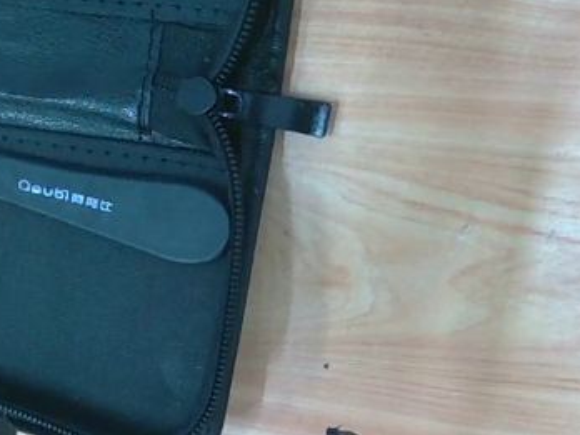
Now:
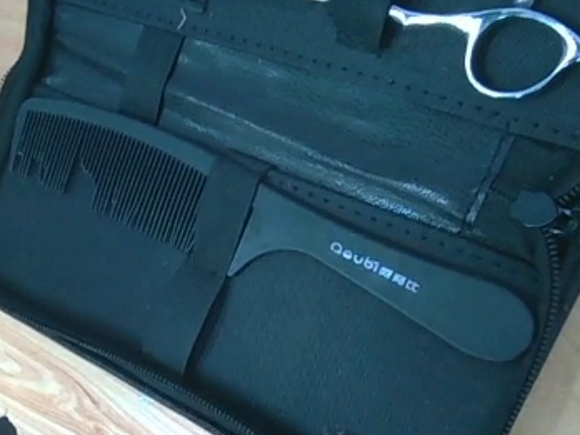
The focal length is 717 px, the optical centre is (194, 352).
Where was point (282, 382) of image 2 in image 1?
[16, 341]
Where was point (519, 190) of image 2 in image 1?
[178, 80]
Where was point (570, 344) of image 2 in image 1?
[278, 227]
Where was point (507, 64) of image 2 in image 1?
out of view
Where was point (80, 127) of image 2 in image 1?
out of view
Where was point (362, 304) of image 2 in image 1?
[67, 238]
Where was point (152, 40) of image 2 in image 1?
out of view
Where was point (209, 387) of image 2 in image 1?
out of view
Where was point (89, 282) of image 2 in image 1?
out of view
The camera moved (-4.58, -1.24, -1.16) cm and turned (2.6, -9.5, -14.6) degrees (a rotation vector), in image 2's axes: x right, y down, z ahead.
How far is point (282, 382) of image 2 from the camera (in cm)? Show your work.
Match in image 1: (16, 341)
Lens distortion: small
With the camera's turn undone = (16, 341) rotated by (-2.6, 9.5, 14.6) degrees = (141, 345)
Shift in x = 141 - 282 = -141 px
Pixels from centre = 141 - 194 = -53 px
Depth = (focal length × move right - pixels from centre × move ahead) / shift = (717 × (-4.58) - (-53) × (-1.16)) / (-141) = (-3283.86 - 61.48) / (-141) = -3345.34 / (-141) = 23.7 cm
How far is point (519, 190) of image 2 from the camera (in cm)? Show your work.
Match in image 1: (178, 80)
Lens distortion: small
With the camera's turn undone = (178, 80) rotated by (-2.6, 9.5, 14.6) degrees = (361, 132)
Shift in x = 361 - 519 = -158 px
Pixels from centre = 361 - 194 = 167 px
Depth = (focal length × move right - pixels from centre × move ahead) / shift = (717 × (-4.58) - 167 × (-1.16)) / (-158) = (-3283.86 - (-193.72)) / (-158) = -3090.14 / (-158) = 19.6 cm
